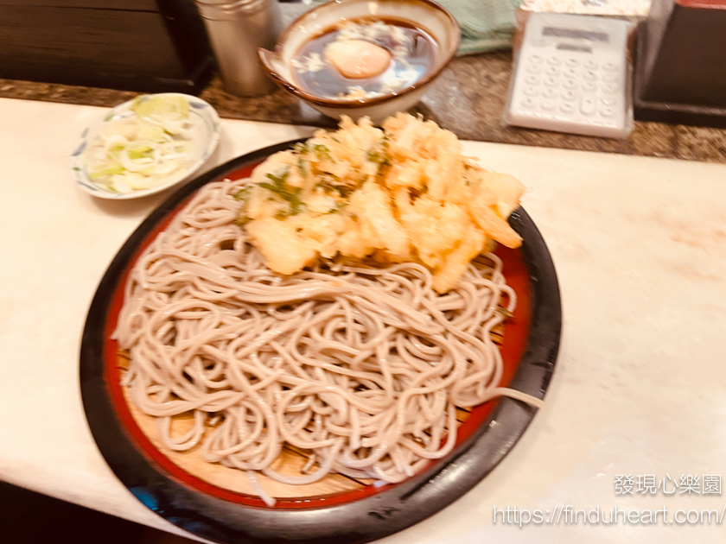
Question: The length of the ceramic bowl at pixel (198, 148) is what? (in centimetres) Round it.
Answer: It measures roughly 11cm.

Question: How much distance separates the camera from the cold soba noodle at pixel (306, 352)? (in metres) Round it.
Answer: About 0.30m from the camera.

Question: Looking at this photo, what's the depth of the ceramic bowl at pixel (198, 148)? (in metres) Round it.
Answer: Depth: 0.41m.

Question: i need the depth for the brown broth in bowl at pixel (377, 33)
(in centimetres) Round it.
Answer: Somewhere near 42cm.

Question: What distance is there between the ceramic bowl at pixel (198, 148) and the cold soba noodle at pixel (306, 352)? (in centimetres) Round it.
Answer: Straight line: 19cm.

